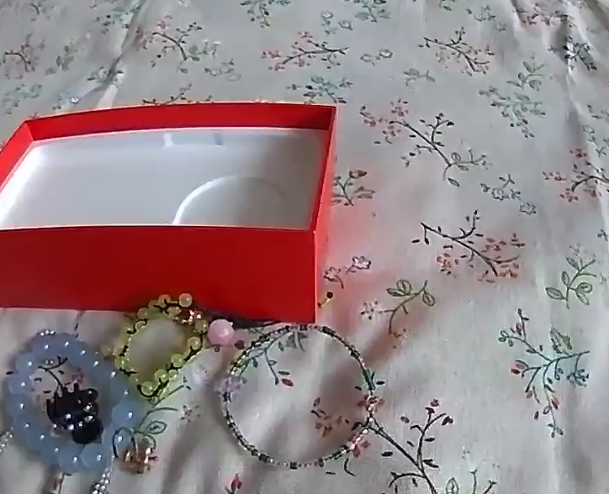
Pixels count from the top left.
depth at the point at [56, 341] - 23.0 cm
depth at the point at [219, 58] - 38.2 cm
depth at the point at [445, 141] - 31.1 cm
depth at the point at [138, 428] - 20.0 cm
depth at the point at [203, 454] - 19.2 cm
